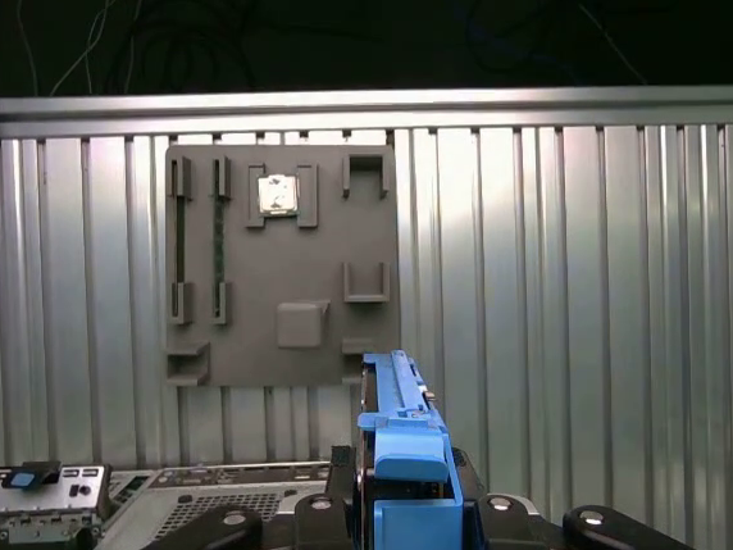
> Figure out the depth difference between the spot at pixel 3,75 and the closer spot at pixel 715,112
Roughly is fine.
81 centimetres
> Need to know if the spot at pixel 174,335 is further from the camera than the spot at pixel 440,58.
no
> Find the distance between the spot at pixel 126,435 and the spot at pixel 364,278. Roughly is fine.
26 centimetres
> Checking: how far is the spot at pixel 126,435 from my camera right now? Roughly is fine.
47 centimetres
